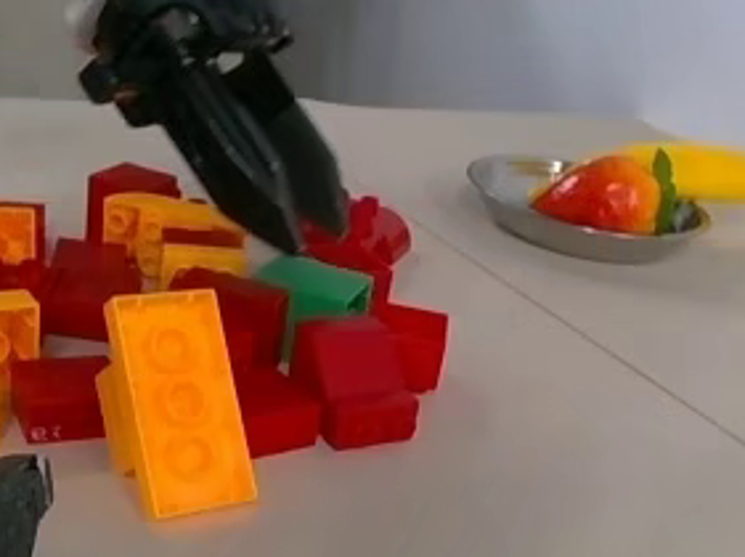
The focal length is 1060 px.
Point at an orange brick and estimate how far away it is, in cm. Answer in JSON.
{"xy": [181, 417], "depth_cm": 30.6}
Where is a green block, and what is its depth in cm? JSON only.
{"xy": [322, 290], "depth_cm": 39.4}
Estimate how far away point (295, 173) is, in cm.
39.4
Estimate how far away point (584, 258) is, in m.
0.581
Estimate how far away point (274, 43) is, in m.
0.384
